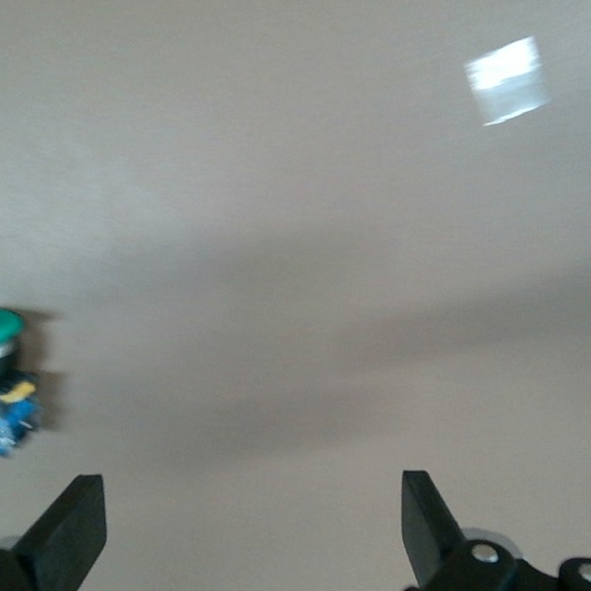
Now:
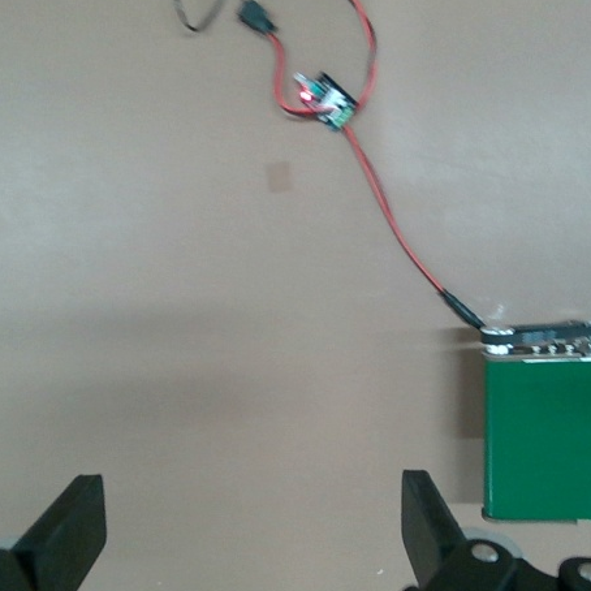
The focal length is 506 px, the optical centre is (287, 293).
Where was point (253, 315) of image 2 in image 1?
[498, 384]
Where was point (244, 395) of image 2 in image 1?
[501, 530]
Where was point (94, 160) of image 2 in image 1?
[112, 148]
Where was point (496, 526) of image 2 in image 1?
out of view
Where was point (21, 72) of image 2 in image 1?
out of view
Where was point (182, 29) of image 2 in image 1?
out of view
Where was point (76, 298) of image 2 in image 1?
[148, 411]
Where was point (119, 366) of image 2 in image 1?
[253, 512]
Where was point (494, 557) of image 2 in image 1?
on the gripper
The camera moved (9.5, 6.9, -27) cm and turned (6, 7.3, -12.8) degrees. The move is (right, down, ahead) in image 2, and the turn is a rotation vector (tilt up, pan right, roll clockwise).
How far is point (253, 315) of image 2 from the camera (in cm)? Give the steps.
Same point in image 1: (498, 384)
Lens distortion: small
With the camera's turn undone = (498, 384) rotated by (-6, -7.3, 12.8) degrees = (401, 472)
Shift in y = 472 - 315 = 157 px
Pixels from centre = 472 - 293 = 179 px
Depth = (focal length × move down - pixels from centre × move ahead) / shift = (506 × 6.9 - 179 × (-27)) / 157 = (3491.4 - (-4833)) / 157 = 8324.4 / 157 = 53.0 cm
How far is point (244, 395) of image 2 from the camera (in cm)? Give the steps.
Same point in image 1: (501, 530)
Lens distortion: small
With the camera's turn undone = (501, 530) rotated by (-6, -7.3, 12.8) degrees = (376, 623)
Shift in y = 623 - 395 = 228 px
Pixels from centre = 623 - 293 = 330 px
Depth = (focal length × move down - pixels from centre × move ahead) / shift = (506 × 6.9 - 330 × (-27)) / 228 = (3491.4 - (-8910)) / 228 = 12401.4 / 228 = 54.4 cm
